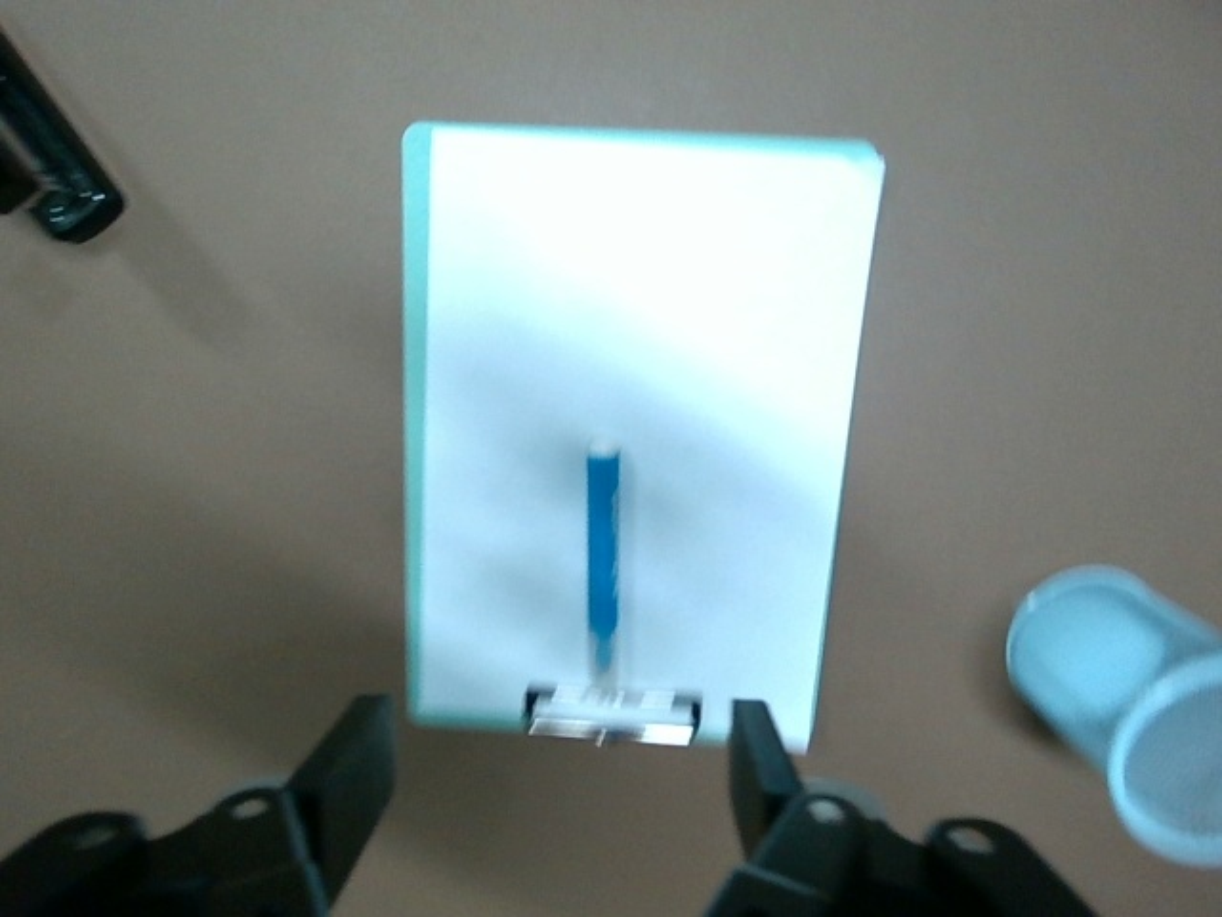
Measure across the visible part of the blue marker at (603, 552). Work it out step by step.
Physical span ≈ 12.5 cm
Endpoints: (603, 444), (603, 675)
Span in pixels = 675 − 444 = 231 px
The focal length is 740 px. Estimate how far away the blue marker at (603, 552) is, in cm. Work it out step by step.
Distance from the camera = focal length × physical span ÷ span in pixels = 740 × 12.5 ÷ 231 = 40.0 cm
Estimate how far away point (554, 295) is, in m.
0.358
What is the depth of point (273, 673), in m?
0.406
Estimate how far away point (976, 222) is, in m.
0.346
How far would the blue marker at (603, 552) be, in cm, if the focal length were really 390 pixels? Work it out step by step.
Distance from the camera = focal length × physical span ÷ span in pixels = 390 × 12.5 ÷ 231 = 21.1 cm
